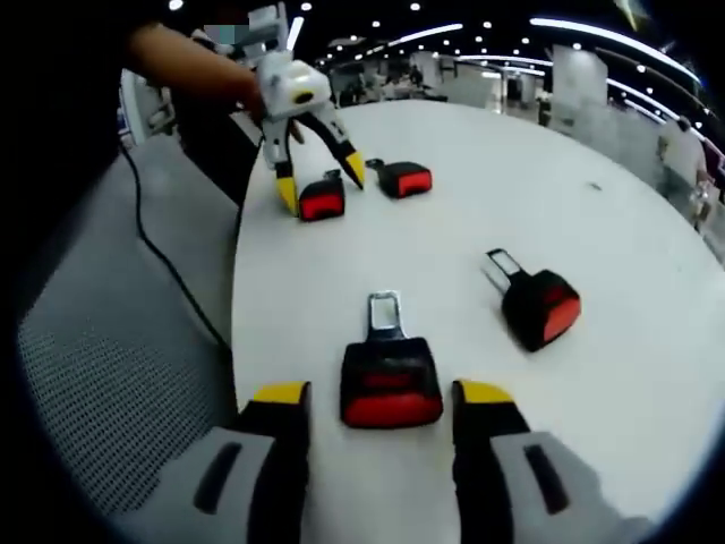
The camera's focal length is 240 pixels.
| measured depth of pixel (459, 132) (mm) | 527 |
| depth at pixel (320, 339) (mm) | 156 |
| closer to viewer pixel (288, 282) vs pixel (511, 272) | pixel (511, 272) |
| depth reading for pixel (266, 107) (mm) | 204 |
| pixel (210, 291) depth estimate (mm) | 198 |
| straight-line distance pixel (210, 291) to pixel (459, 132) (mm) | 658 |
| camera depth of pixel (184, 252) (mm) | 187 |
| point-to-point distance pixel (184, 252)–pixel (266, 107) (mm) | 184 |
